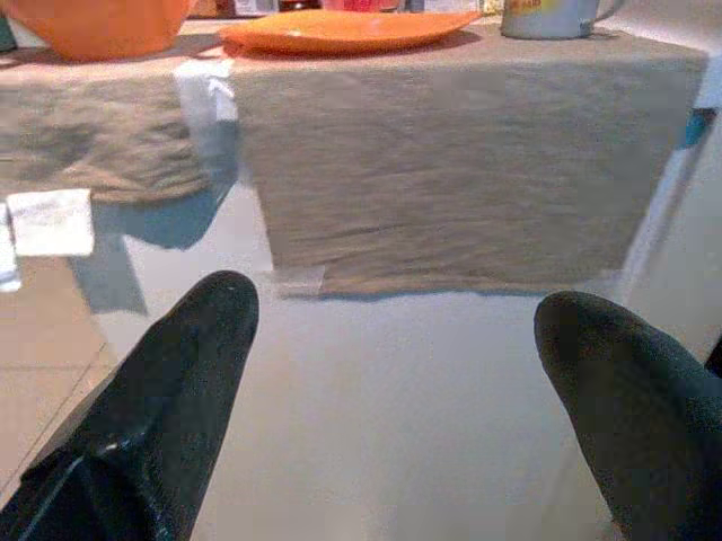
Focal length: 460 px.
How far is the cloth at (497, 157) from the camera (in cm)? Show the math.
Physical size: about 31.1 cm
Edges: (249, 163), (668, 154)
Size in pixels = sqrt((668 - 249)^2 + (163 - 154)^2) = 419 px
Distance = focal length * physical size / size in pixels = 460 * 31.1 / 419 = 34.1 cm
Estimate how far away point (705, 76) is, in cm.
30.5
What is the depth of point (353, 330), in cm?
46.0
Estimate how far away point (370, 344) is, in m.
0.472
